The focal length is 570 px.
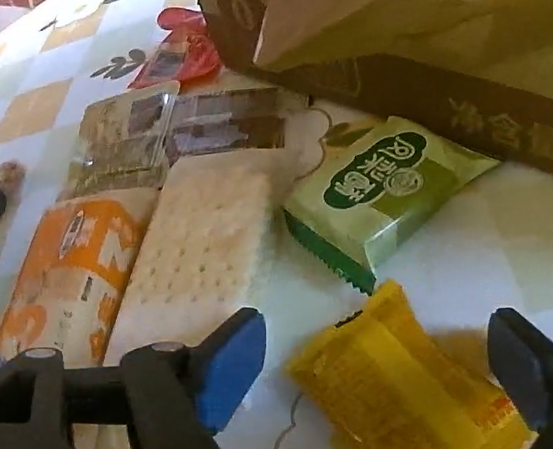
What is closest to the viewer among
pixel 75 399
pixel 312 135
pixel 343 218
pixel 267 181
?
pixel 75 399

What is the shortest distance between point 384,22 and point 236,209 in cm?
9.4

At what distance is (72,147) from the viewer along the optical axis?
0.307m

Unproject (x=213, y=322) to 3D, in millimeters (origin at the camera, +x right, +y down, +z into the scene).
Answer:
(-19, 30, 174)

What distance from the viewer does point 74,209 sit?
22.0 centimetres

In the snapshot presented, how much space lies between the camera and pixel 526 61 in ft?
0.537

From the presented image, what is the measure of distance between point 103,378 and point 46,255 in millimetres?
132

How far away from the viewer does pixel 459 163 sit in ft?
0.648

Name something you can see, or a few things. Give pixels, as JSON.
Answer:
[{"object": "yellow packet", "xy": [408, 382]}]

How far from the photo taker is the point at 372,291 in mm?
184

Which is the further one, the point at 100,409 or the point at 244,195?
the point at 244,195

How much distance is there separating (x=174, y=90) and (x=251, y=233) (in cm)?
13.6

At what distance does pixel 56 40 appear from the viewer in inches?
16.68

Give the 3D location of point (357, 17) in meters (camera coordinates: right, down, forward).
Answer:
(0.018, -0.049, 0.130)

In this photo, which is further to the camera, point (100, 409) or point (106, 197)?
point (106, 197)

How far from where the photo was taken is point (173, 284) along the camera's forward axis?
190 millimetres

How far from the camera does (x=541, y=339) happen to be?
0.318 feet
